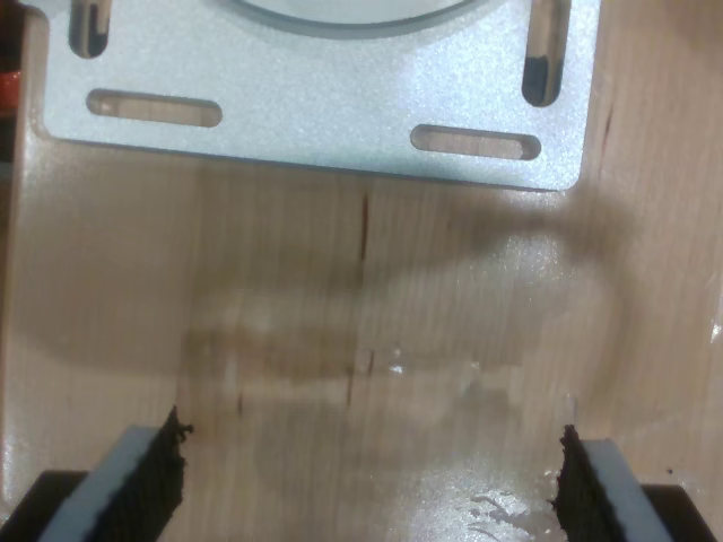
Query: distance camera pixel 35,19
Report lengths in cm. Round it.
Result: roughly 16 cm
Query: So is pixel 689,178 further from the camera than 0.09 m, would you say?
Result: yep
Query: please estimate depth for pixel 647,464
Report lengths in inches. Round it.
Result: roughly 7 in
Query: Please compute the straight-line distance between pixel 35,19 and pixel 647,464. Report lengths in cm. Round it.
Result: roughly 19 cm
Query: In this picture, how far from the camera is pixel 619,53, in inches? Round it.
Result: roughly 7 in
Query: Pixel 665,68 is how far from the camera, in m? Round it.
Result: roughly 0.17 m
